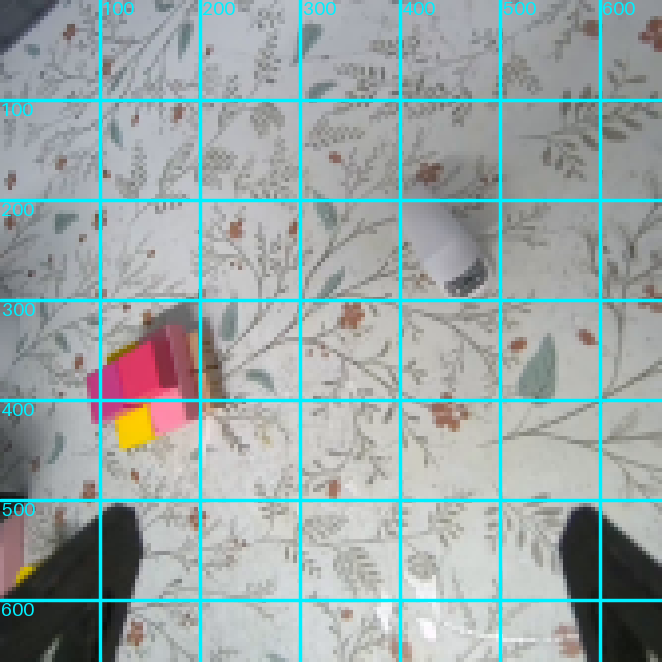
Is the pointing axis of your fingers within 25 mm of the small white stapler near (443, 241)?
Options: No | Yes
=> No
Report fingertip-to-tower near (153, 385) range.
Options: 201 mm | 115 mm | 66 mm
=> 201 mm
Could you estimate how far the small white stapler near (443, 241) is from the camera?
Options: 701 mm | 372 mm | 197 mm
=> 197 mm
